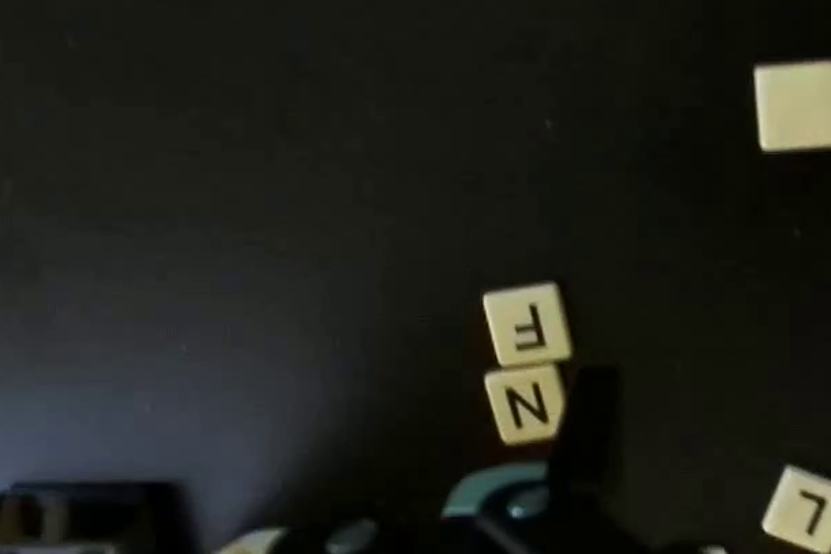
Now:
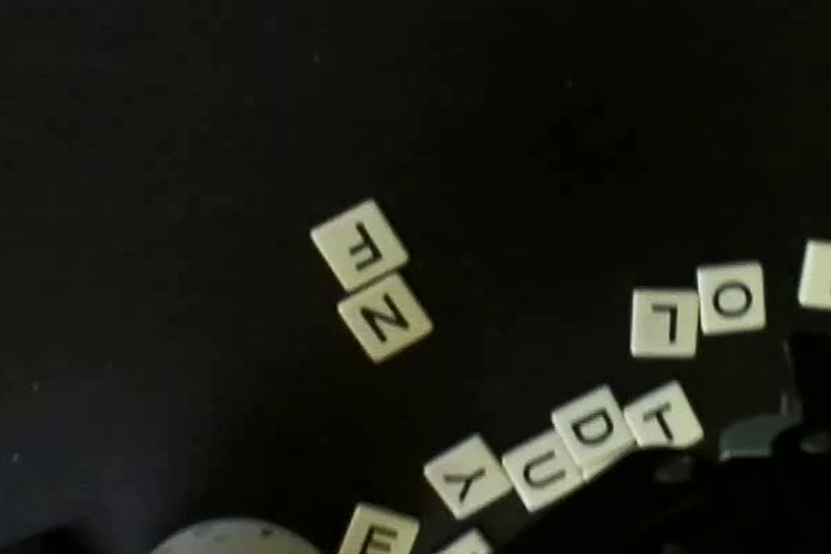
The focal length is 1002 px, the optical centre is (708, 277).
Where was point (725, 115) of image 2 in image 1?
out of view
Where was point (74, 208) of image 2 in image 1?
[269, 199]
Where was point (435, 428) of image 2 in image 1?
hidden
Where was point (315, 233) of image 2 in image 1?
[487, 297]
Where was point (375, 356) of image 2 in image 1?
[506, 438]
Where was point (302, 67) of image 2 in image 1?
[531, 135]
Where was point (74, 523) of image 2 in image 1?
[177, 481]
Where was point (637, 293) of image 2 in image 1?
[790, 470]
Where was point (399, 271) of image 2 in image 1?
[557, 364]
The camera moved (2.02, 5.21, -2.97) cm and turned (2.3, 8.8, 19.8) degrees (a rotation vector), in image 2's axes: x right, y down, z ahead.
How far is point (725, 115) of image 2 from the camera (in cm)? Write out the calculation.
In image 1: out of view, so can't triangulate
Estimated depth ≈ 28.1 cm
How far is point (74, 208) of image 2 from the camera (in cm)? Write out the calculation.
In image 1: (269, 199)
Lens distortion: small
Corrected for the turn = (269, 199) rotated by (-2.3, -8.8, -19.8) degrees = (80, 428)
Disparity in y = 428 - 208 = 220 px
Pixels from centre = 428 - 277 = 151 px
Depth = (focal length · move down - pixels from centre · move ahead) / disparity = (1002 · 5.21 - 151 · (-2.97)) / 220 = (5220.42 - (-448.47)) / 220 = 5668.89 / 220 = 25.8 cm
